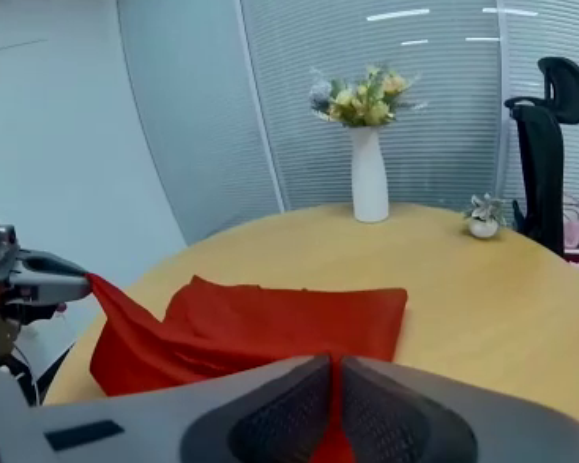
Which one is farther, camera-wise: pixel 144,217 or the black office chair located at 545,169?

Pixel 144,217 is deeper.

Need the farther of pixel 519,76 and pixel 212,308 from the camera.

The more distant is pixel 519,76.

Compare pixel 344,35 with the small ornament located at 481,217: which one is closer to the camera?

The nearer one is the small ornament located at 481,217.

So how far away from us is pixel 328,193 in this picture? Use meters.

About 1.187 metres from the camera.

